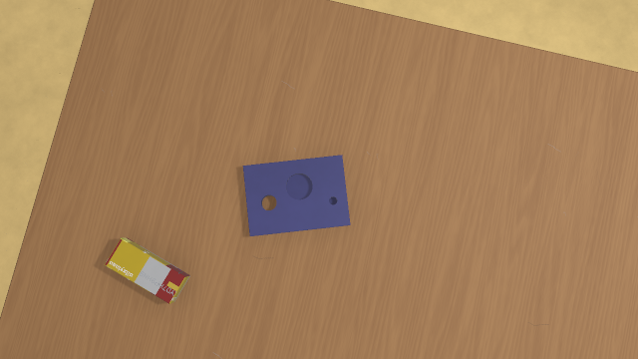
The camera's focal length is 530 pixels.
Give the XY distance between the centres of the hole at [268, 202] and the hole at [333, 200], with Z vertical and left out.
roughly 8 centimeters
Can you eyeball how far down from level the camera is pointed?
roughly 84°
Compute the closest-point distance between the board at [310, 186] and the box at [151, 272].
roughly 9 centimeters
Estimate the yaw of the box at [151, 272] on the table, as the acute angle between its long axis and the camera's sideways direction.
roughly 30°
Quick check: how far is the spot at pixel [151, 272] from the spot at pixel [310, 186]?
roughly 22 centimeters
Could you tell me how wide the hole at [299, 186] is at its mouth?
roughly 3 centimeters
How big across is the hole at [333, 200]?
roughly 1 centimeter
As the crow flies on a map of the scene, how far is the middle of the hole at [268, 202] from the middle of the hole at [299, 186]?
roughly 4 centimeters
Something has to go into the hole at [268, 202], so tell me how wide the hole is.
roughly 2 centimeters
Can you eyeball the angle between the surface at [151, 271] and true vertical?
roughly 90°
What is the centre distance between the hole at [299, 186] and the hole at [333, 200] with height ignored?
roughly 5 centimeters
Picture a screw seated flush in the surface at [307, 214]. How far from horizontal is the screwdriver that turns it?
roughly 90°
